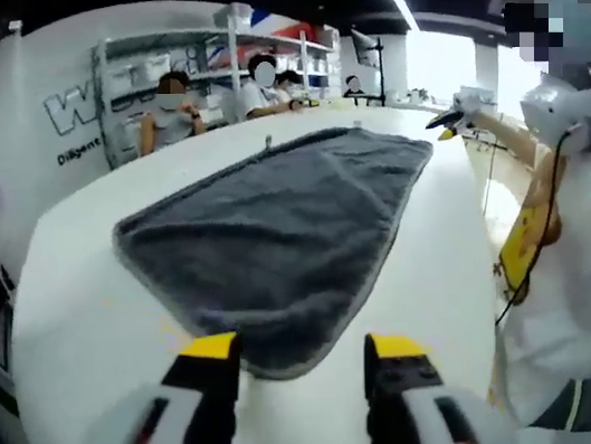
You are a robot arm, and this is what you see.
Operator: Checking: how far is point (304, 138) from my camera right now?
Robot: 56.7 centimetres.
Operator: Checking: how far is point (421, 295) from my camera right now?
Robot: 16.1 centimetres.
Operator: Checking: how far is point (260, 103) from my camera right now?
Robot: 188.2 centimetres.
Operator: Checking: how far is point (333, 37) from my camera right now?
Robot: 432.3 centimetres.
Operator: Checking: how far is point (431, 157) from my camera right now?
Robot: 47.0 centimetres.
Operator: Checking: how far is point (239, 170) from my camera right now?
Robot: 43.1 centimetres.
